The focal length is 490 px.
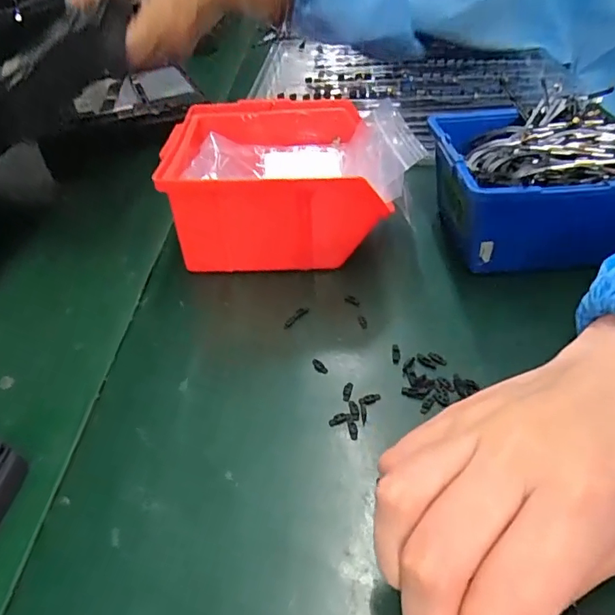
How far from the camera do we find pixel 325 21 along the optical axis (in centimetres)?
38.1

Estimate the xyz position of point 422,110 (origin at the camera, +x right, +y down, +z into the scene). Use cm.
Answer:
(9.1, -15.6, 38.7)

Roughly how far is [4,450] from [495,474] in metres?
0.196

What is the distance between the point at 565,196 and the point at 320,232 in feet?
0.426

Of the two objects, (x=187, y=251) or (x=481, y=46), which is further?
(x=481, y=46)

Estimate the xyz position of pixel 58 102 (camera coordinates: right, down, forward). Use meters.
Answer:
(-0.228, -0.188, 0.449)

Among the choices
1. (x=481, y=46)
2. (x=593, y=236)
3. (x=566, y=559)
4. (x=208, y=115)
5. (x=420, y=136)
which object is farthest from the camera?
(x=481, y=46)

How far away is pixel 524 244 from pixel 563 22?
12.88 inches

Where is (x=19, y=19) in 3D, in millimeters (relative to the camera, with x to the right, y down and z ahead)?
(-617, -617, 1051)

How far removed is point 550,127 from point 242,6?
0.261m

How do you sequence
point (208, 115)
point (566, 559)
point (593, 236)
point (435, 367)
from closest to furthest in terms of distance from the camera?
point (566, 559)
point (435, 367)
point (593, 236)
point (208, 115)

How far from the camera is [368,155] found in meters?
0.320

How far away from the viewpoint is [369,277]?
308 mm

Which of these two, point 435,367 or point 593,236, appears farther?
point 593,236

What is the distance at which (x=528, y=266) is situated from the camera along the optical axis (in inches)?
11.56

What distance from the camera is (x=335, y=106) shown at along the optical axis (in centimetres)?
35.2

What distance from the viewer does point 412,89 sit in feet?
1.347

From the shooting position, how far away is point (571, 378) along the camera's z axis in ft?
0.575

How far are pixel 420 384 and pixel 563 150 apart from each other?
16.9cm

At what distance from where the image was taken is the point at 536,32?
45.3 centimetres

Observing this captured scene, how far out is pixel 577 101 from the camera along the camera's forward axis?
317mm

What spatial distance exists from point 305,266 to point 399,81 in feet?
0.720

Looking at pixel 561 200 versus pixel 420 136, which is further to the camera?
pixel 420 136
